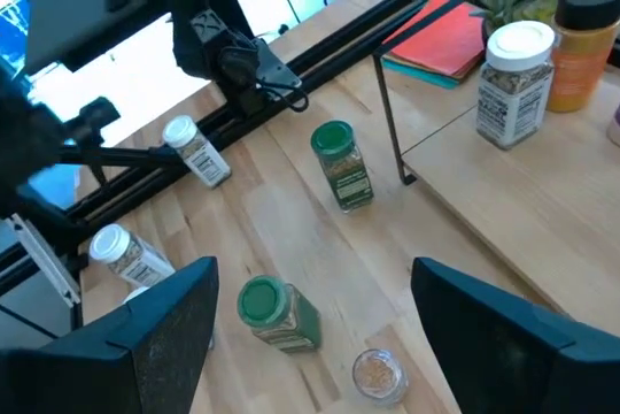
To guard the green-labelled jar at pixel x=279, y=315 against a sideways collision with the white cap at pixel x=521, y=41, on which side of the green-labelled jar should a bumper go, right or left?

Right.

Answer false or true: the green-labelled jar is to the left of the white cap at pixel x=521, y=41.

True.

